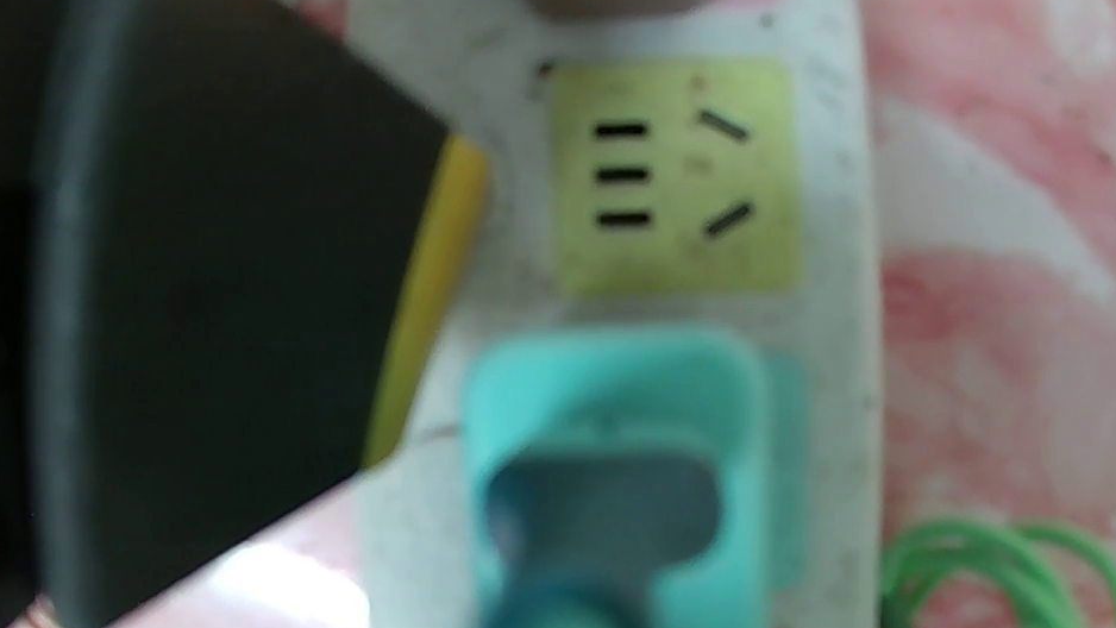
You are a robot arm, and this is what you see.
> narrower than 2.1 inches, the empty yellow socket?
Yes
> For the log: distance between the empty yellow socket seen at (676, 175) and the teal plug seen at (615, 483), in inches?
2.3
